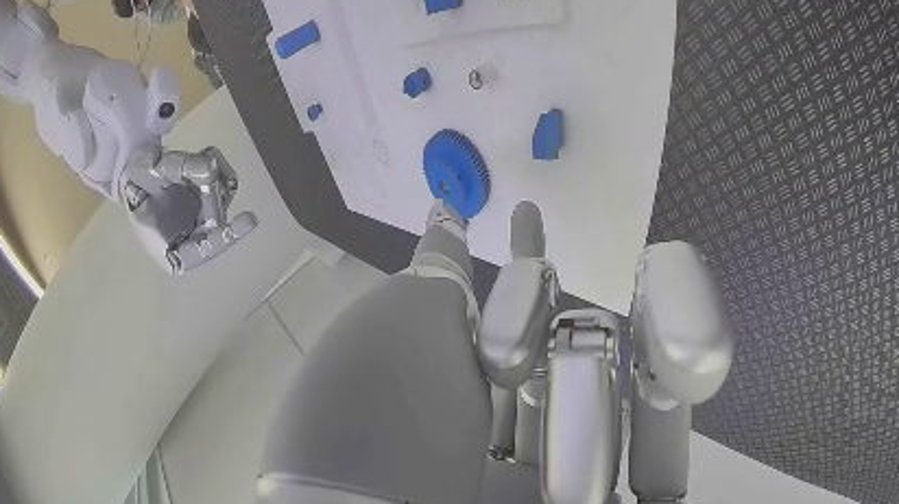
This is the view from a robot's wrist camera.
In camera coordinates, the gear has a depth of 213 mm.
The gear has a width of 59 mm.
